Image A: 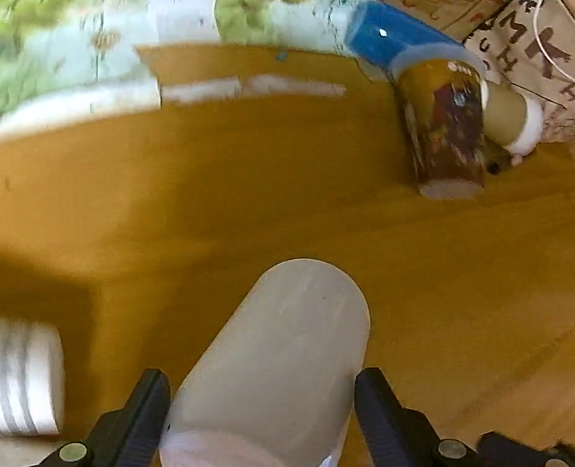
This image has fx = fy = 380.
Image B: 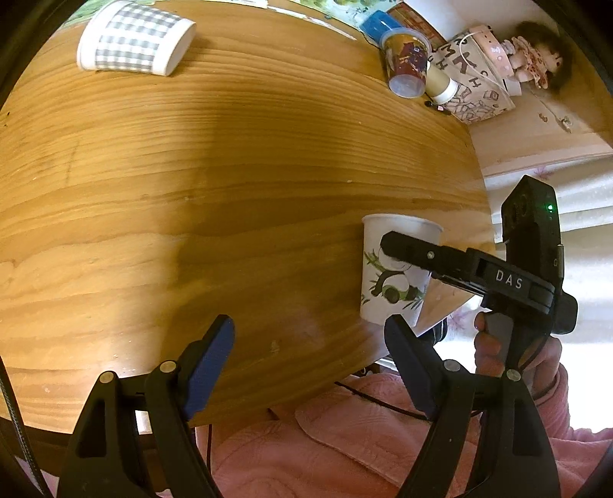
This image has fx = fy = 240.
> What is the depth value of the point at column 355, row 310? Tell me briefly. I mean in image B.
The camera is 21.1 centimeters from the point at column 355, row 310.
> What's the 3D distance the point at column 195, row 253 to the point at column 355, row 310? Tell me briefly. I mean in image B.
Roughly 14.6 centimeters.
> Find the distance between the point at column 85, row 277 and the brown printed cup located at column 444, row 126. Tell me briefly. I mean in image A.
It's about 27.2 centimeters.
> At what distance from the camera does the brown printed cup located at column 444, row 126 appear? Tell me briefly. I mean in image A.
The brown printed cup located at column 444, row 126 sits about 26.6 centimeters away.
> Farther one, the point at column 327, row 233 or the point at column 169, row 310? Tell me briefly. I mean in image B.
The point at column 327, row 233, it's more distant.
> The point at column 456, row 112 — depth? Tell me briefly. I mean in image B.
Around 39.4 centimeters.
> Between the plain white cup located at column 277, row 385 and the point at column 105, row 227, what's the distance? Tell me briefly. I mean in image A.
About 16.9 centimeters, straight-line.
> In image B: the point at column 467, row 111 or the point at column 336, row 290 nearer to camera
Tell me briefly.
The point at column 336, row 290, I think.
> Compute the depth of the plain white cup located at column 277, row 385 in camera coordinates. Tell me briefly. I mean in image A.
It's about 10.1 centimeters away.
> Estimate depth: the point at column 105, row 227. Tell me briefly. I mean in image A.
Roughly 21.9 centimeters from the viewpoint.
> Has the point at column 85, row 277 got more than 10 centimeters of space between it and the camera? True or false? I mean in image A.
true
